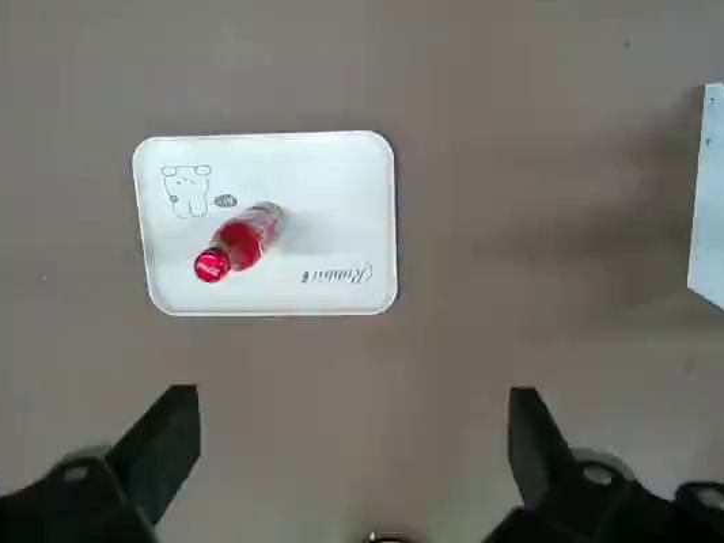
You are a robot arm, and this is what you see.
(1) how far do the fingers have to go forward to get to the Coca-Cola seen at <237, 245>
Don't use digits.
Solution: thirty-four centimetres
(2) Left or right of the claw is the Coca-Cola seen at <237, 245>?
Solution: left
